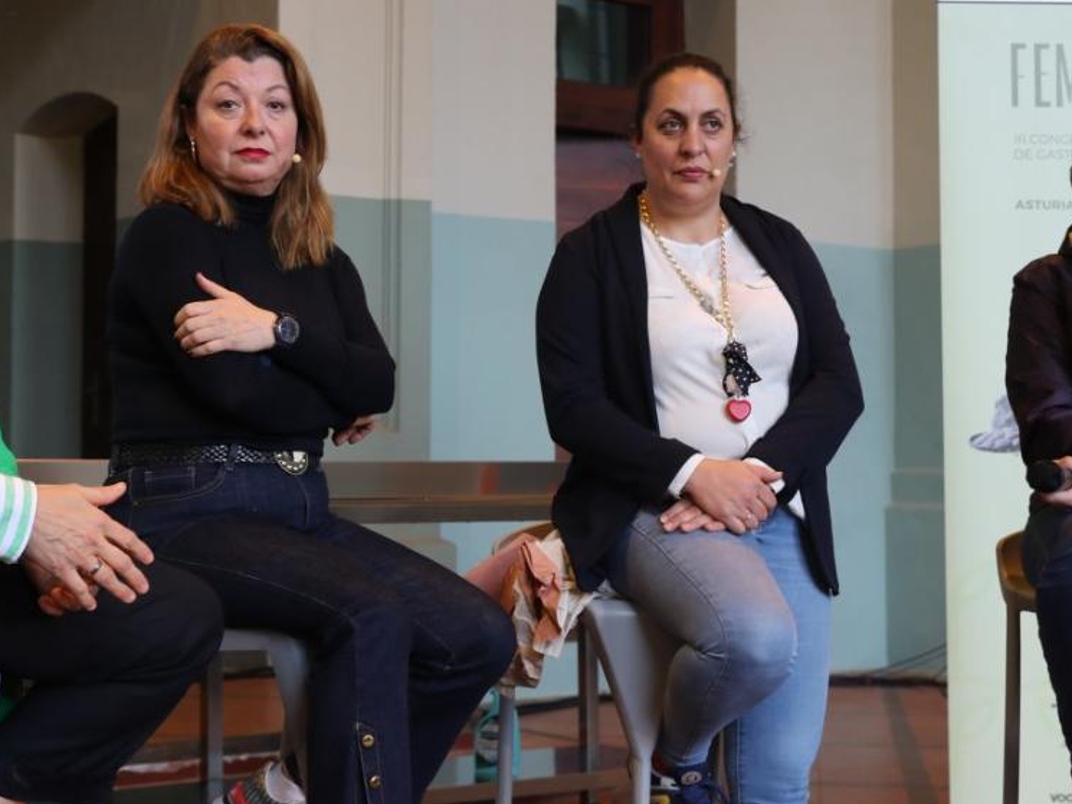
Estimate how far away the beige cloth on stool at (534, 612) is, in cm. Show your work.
Opposite edges: (510, 534), (556, 657)
Real size across the line of sight ≈ 19.4 cm
Size in pixels = sqrt((556 - 510)^2 + (657 - 534)^2) = 131 px
Focal length ≈ 1740 px
Distance = focal length * real size / size in pixels = 1740 * 19.4 / 131 = 257.7 cm
